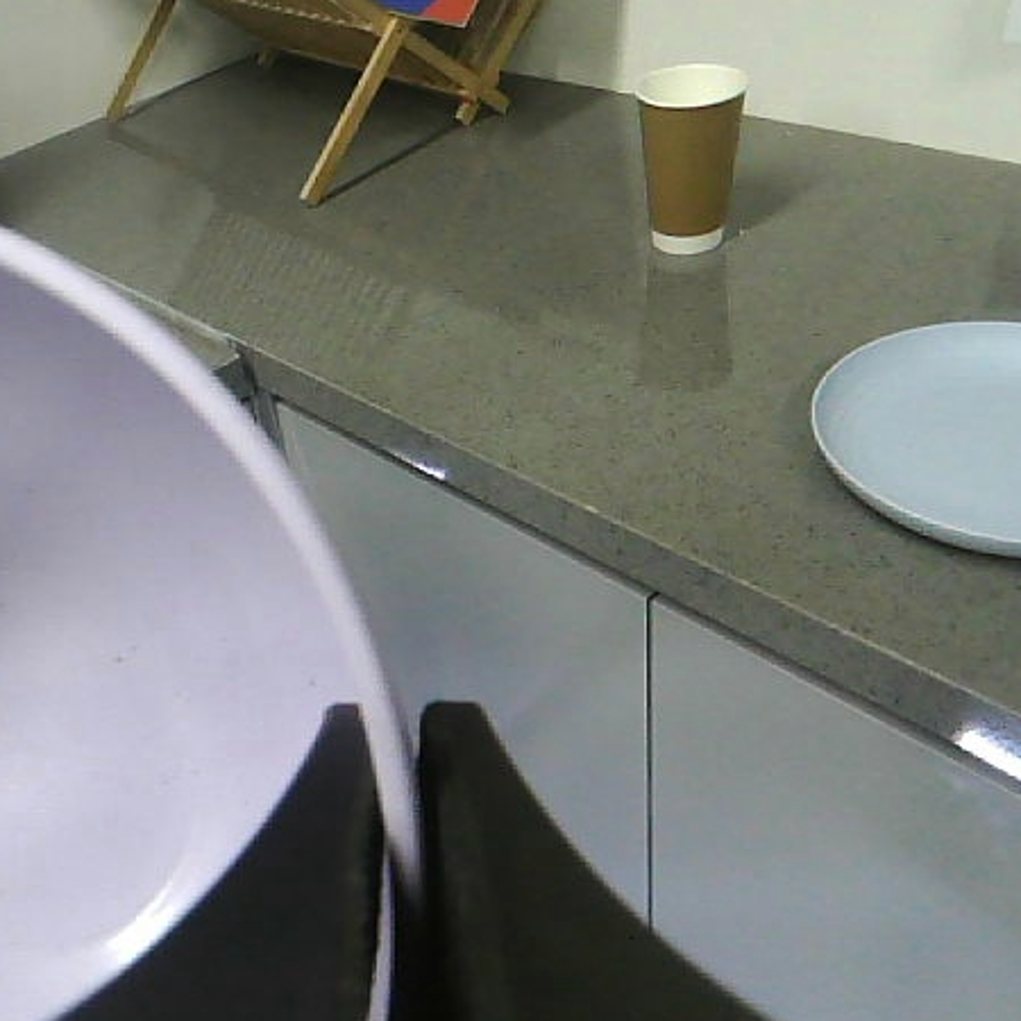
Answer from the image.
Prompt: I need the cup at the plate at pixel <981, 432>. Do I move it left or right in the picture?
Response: Right.

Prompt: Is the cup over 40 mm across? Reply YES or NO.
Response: YES.

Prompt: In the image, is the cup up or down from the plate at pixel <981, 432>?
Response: Up.

